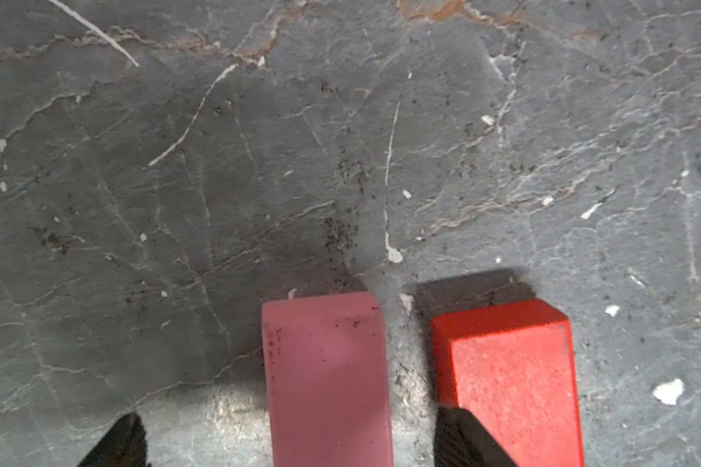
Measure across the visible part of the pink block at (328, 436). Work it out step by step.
Physical size ~ 2.8 cm
Edges: (272, 442), (390, 431)
Size in the image = sqrt((390 - 272)**2 + (442 - 431)**2) = 119 px
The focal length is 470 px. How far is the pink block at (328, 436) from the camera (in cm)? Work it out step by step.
Depth = focal length * physical size / size in the image = 470 * 2.8 / 119 = 11.1 cm
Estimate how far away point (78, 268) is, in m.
0.120
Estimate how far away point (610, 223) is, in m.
0.123
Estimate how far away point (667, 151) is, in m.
0.122
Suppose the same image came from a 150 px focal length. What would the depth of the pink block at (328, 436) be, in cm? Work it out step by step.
Depth = focal length * physical size / size in the image = 150 * 2.8 / 119 = 3.5 cm
